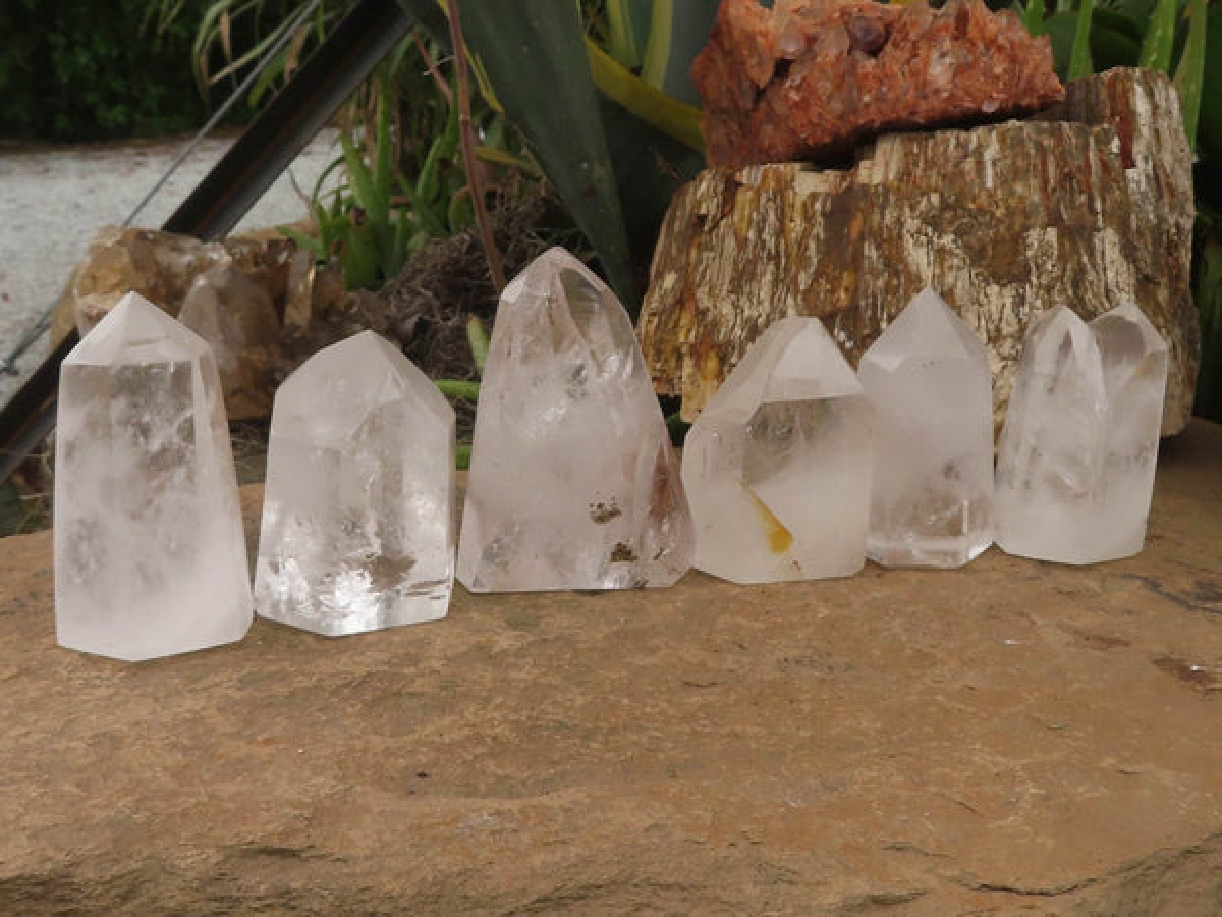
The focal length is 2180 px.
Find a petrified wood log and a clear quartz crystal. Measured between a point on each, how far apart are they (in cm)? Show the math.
Petrified wood log: at (939, 237), depth ~ 60.7 cm
Clear quartz crystal: at (145, 494), depth ~ 49.2 cm
Offset across the image ~ 20.9 cm
Depth offset = 60.7 - 49.2 = 11.5 cm
Straight-line distance = sqrt(offset across the image**2 + depth offset**2) = sqrt(20.9**2 + 11.5**2) = 23.9 cm
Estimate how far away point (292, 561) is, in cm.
51.3
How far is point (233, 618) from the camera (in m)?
0.508
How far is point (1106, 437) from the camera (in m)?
0.546
